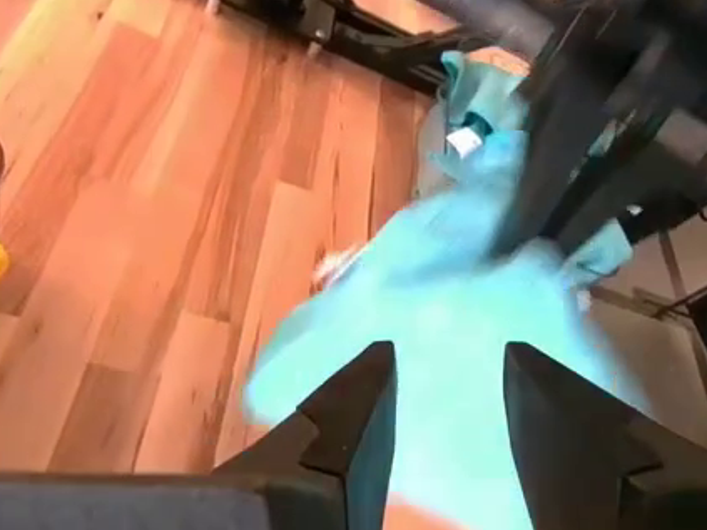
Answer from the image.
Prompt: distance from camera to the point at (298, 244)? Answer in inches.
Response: around 18.1in

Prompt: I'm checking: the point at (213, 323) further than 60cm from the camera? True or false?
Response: false

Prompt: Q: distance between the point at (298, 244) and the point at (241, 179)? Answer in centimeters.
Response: around 7.4cm

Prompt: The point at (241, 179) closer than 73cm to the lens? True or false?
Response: true

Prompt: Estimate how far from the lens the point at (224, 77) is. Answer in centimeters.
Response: around 52.3cm

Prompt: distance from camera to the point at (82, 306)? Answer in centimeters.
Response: around 36.7cm

